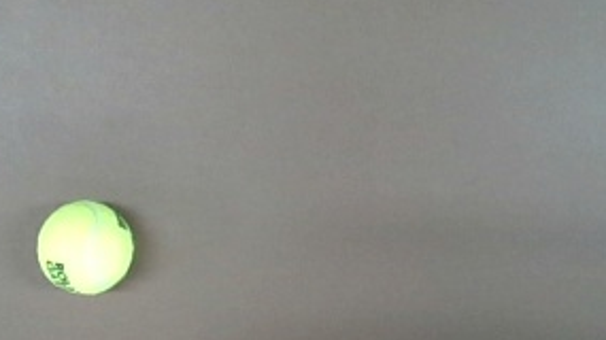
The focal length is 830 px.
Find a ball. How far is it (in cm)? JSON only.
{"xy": [86, 245], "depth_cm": 58.0}
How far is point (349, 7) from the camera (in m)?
0.611
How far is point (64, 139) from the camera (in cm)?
62.4
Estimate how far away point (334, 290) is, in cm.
63.5
